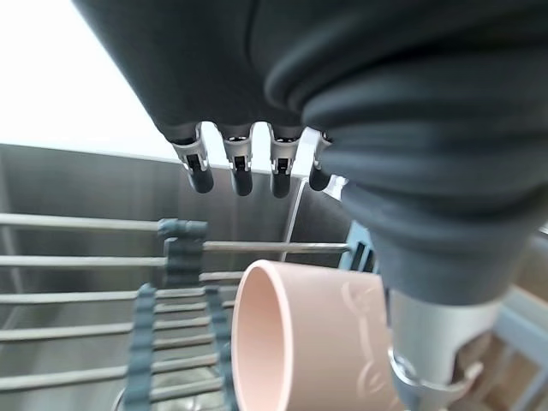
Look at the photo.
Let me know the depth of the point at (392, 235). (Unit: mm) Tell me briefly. Approximately 63mm.
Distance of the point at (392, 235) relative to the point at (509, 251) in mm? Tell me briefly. Roughly 23mm in a straight line.
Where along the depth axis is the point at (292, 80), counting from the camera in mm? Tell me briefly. Somewhere near 62mm.
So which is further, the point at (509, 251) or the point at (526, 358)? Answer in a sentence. The point at (526, 358) is the farther one.
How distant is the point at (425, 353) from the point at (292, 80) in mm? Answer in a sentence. I get 76mm.
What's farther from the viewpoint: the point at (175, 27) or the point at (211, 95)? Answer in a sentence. It would be the point at (211, 95).
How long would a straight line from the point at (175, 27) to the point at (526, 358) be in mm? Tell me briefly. About 184mm, straight-line.
